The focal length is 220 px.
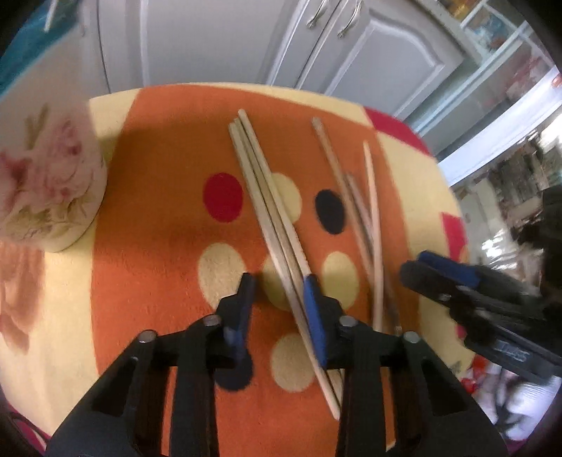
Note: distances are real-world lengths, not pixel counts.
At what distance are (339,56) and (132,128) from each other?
1.531ft

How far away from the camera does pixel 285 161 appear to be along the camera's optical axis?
0.165 m

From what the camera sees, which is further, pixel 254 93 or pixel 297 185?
pixel 254 93

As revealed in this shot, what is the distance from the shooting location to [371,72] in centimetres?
40.8

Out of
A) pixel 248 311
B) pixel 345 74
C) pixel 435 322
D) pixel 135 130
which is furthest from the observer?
pixel 345 74

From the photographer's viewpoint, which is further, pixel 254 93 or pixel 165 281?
pixel 254 93

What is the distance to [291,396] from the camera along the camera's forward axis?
0.359ft

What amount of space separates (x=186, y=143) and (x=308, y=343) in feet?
0.541

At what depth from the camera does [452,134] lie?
603 mm

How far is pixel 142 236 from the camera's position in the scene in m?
0.116

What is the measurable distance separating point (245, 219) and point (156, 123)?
11.3 centimetres

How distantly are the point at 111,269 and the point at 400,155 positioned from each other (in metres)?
0.304

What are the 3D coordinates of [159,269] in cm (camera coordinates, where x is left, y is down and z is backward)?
(7.0, 2.4, -11.3)

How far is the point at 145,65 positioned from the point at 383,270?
0.520 metres

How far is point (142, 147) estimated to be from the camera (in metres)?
0.133

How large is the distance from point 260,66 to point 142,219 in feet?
1.416

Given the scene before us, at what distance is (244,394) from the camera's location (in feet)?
0.336

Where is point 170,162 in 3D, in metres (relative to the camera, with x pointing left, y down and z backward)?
(0.076, -0.048, -0.136)

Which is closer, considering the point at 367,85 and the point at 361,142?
the point at 361,142

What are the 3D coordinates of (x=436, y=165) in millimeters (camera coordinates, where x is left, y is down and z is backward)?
(-243, -99, -256)

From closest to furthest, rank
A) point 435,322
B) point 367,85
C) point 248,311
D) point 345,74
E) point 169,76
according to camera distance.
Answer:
point 248,311 < point 435,322 < point 169,76 < point 345,74 < point 367,85

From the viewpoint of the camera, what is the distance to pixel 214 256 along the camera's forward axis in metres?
0.126

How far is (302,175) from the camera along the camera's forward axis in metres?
0.165
